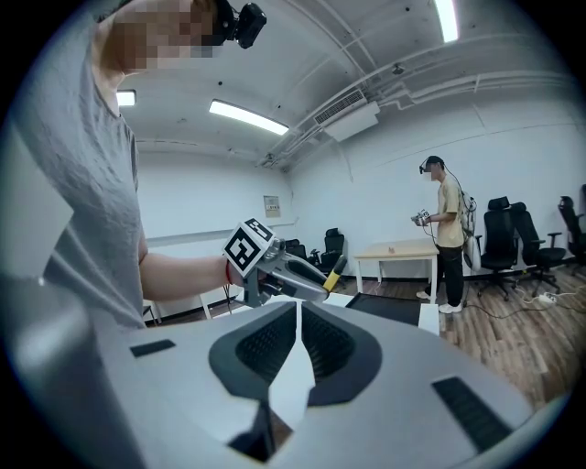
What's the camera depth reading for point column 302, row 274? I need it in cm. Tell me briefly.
Depth: 26 cm.

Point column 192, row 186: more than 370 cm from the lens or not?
No.

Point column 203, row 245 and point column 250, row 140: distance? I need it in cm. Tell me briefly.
roughly 227 cm

